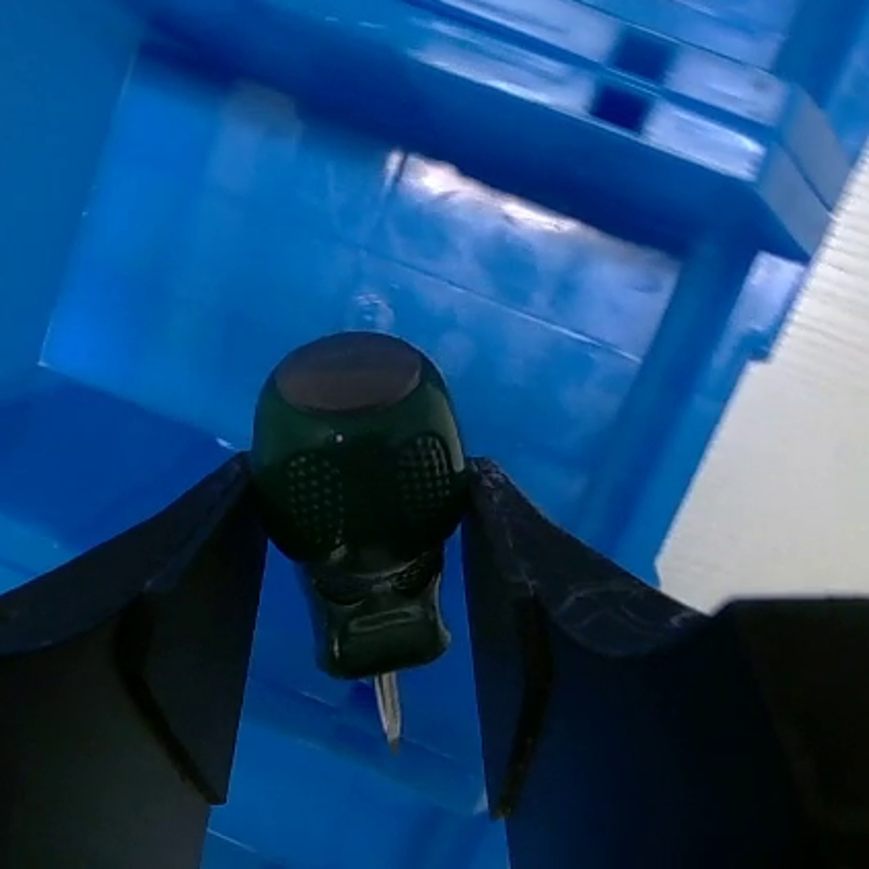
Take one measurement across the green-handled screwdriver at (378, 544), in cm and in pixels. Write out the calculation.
True span ~ 5.8 cm
Opposite edges: (327, 339), (409, 666)
Span in pixels = sqrt((409 - 327)**2 + (666 - 339)**2) = 337 px
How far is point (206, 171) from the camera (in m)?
0.287
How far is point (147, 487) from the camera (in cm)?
24.3
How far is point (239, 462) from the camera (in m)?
0.137
